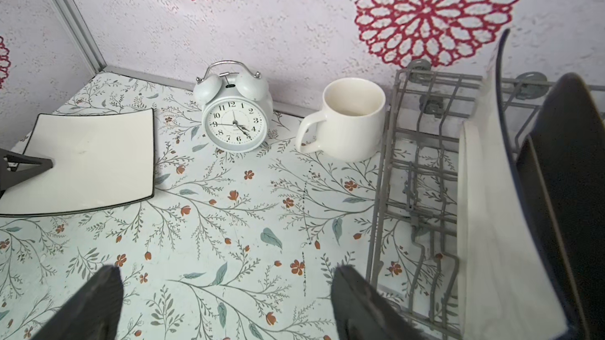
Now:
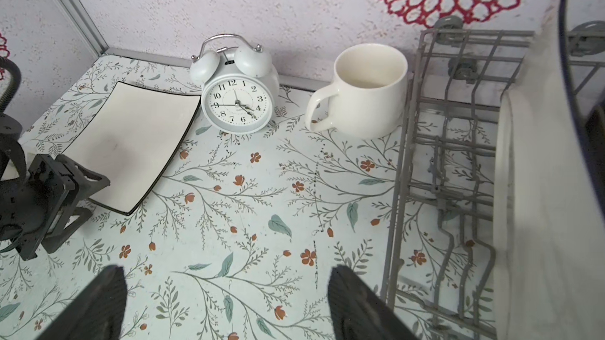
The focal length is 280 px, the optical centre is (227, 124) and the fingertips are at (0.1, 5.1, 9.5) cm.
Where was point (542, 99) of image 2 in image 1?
[486, 132]
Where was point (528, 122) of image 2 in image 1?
[478, 151]
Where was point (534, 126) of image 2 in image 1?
[481, 154]
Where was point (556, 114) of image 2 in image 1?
[496, 144]
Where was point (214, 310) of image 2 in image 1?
[208, 316]
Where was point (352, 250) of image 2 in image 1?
[337, 261]
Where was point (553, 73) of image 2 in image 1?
[493, 110]
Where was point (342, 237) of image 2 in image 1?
[328, 249]
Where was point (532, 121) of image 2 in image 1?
[481, 150]
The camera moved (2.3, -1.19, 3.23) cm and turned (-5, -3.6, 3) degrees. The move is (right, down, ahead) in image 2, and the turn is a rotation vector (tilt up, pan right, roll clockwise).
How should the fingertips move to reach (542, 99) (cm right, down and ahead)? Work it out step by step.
Match in image 1: (486, 132)
Lens distortion: small
Without the rotation = (486, 132) rotated by (5, 3.6, -3) degrees = (521, 92)
Shift in x = 521 − 542 = -21 px
Pixels from centre = 521 − 227 = 294 px
Depth = (focal length × move right − pixels from centre × move ahead) ÷ shift = (280 × 2.3 − 294 × 3.23) ÷ (-21) = (644 − 949.62) ÷ (-21) = -305.62 ÷ (-21) = 14.6 cm
Right of the camera = (x − centre x) × depth ÷ focal length = (542 − 227) × 14.6 ÷ 280 = 16.4 cm
Down from the camera = (y − centre y) × depth ÷ focal length = (99 − 124) × 14.6 ÷ 280 = -1.3 cm
Offset = (right, down, depth) − fingertips = (16.4, -1.3, 14.6) − (0.1, 5.1, 9.5) = (16.3, -6.4, 5.1) cm
If I closed now, would that point be between the fingertips? no
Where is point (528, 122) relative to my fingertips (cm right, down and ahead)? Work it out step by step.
Match in image 1: (478, 151)
Lens distortion: small
Without the rotation = (478, 151) rotated by (5, 3.6, -3) degrees = (511, 113)
Shift in x = 511 − 528 = -17 px
Pixels from centre = 511 − 227 = 284 px
Depth = (focal length × move right − pixels from centre × move ahead) ÷ shift = (280 × 2.3 − 284 × 3.23) ÷ (-17) = (644 − 917.32) ÷ (-17) = -273.32 ÷ (-17) = 16.1 cm
Right of the camera = (x − centre x) × depth ÷ focal length = (528 − 227) × 16.1 ÷ 280 = 17.3 cm
Down from the camera = (y − centre y) × depth ÷ focal length = (122 − 124) × 16.1 ÷ 280 = -0.1 cm
Offset = (right, down, depth) − fingertips = (17.3, -0.1, 16.1) − (0.1, 5.1, 9.5) = (17.2, -5.2, 6.6) cm
If I closed now, would that point be between the fingertips? no
